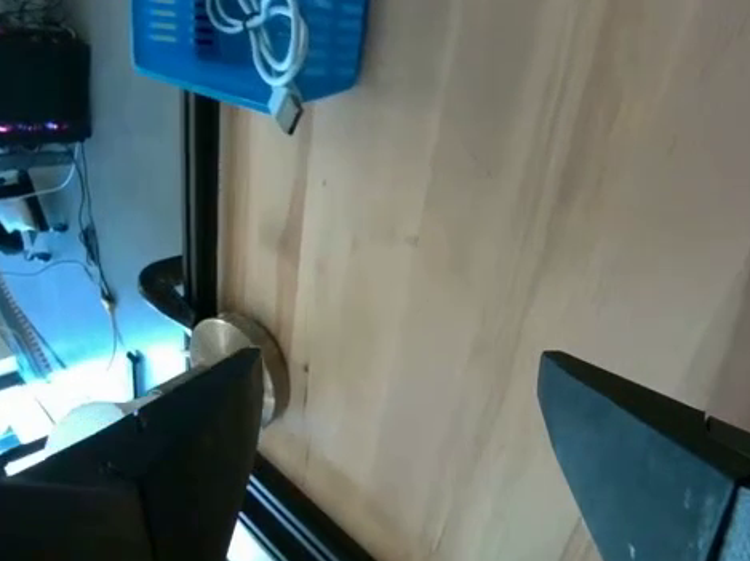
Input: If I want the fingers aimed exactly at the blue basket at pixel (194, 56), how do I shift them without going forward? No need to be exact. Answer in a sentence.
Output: For the TCP to aim directly at the blue basket at pixel (194, 56), the required in-plane correction is 115 mm left and 85 mm up.
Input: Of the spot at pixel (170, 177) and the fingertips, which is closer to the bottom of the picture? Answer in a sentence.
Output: The fingertips are nearer the bottom of the picture than the spot at pixel (170, 177).
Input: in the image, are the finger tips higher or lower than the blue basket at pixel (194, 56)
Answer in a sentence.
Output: The finger tips are lower in the image.
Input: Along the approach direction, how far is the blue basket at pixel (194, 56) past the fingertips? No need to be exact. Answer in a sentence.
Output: The gripper's remaining advance to be level with the blue basket at pixel (194, 56) is 268 mm.
